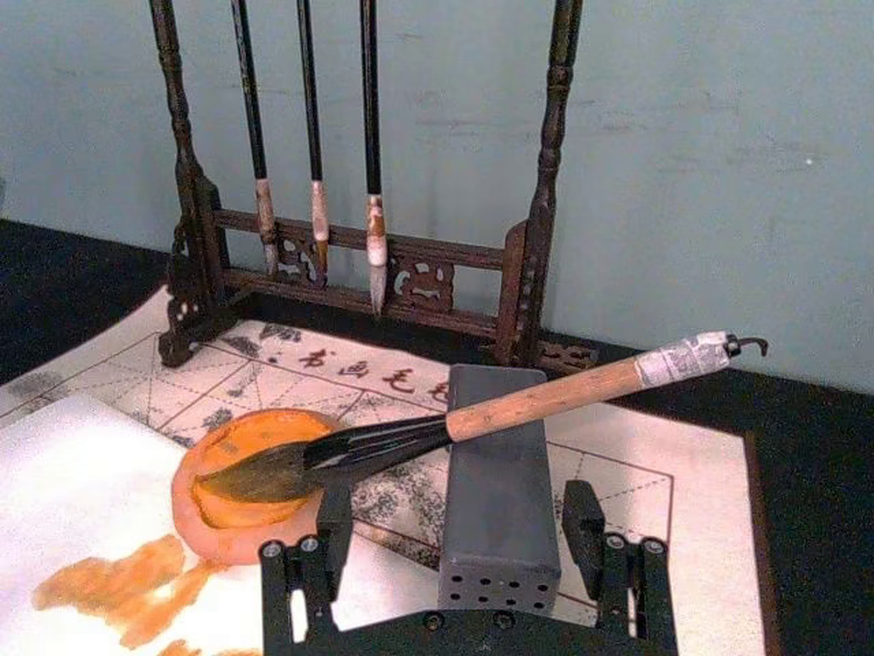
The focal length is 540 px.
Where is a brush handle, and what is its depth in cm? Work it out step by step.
Position in the image: (702, 354)
Opposite edges: (446, 427), (727, 347)
Apparent size = √((727 − 446)² + (427 − 347)²) = 292 px
True size ≈ 11.2 cm
Depth = focal length × true size ÷ apparent size = 540 × 11.2 ÷ 292 = 20.7 cm
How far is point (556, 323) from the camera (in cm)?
46.1
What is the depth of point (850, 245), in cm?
34.9
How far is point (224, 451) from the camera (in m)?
0.298
